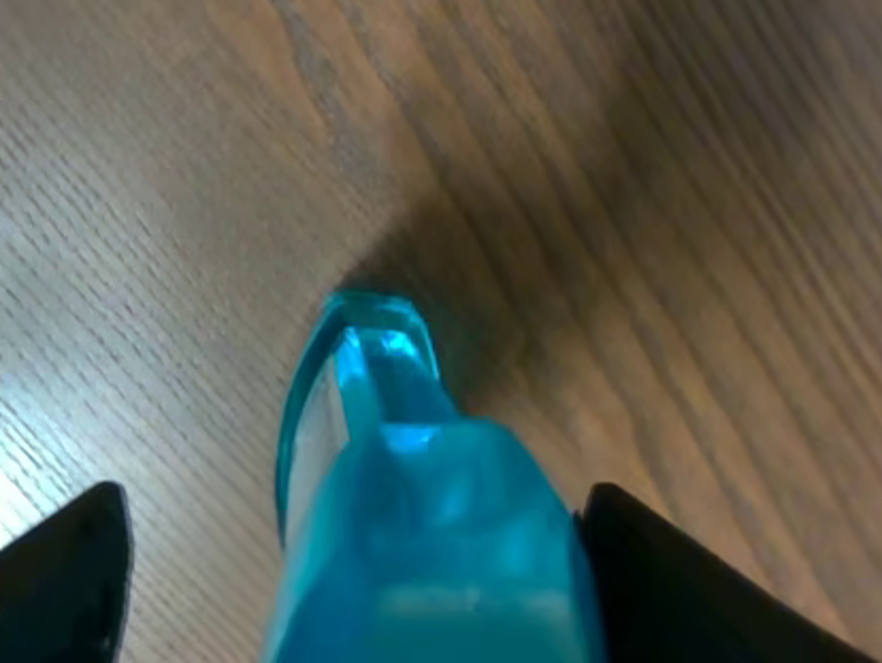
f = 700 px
What's the left-right separation from the fingertips to the bottle seen at (435,574), in mm? A rough figure will do. 9 mm right
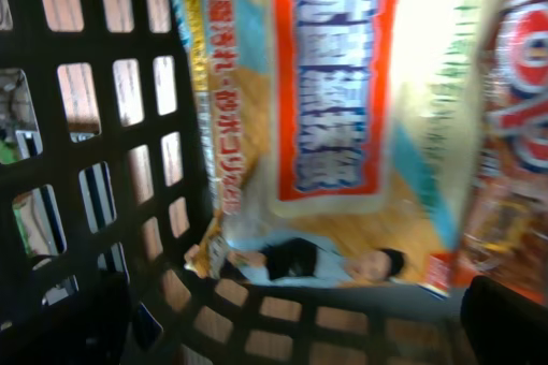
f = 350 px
What's the left-right separation from the fingertips to the packet seen at (336,85), in mm? A rough figure will do. 16 mm right
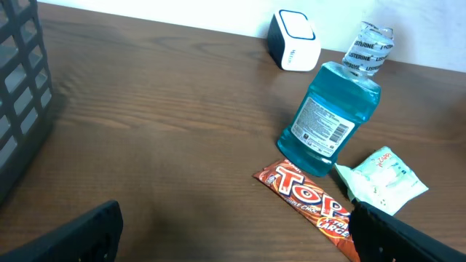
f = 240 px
What's the left-right separation from the fingertips to the mint-green plastic wipes packet, in mm? A rough figure will do. 184 mm right
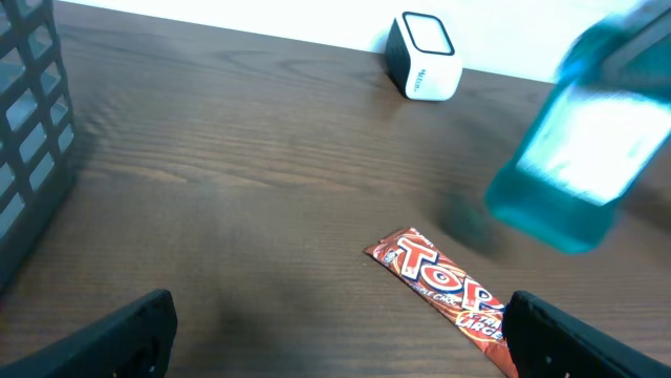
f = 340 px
What's the left-right separation from the fingertips to the long red candy bar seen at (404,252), in mm? A rough figure will do. 55 mm right
